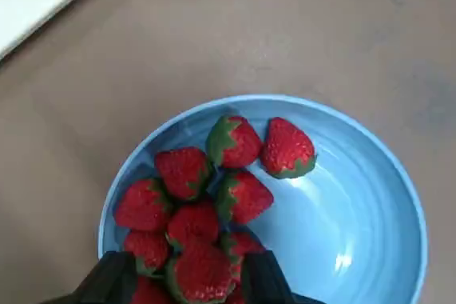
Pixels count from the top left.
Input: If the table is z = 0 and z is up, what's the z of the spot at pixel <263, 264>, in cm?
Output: 8.6 cm.
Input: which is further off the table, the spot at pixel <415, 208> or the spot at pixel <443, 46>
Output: The spot at pixel <415, 208>.
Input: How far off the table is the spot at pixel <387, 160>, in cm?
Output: 2.5 cm.
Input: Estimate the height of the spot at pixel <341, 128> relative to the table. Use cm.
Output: 2.0 cm.
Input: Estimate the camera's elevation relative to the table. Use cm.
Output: 20.0 cm.
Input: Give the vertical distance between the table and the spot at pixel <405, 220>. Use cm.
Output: 1.9 cm.
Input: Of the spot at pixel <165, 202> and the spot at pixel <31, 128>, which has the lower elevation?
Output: The spot at pixel <31, 128>.
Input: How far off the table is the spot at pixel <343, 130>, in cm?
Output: 1.9 cm.
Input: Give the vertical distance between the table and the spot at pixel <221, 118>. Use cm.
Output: 2.0 cm.
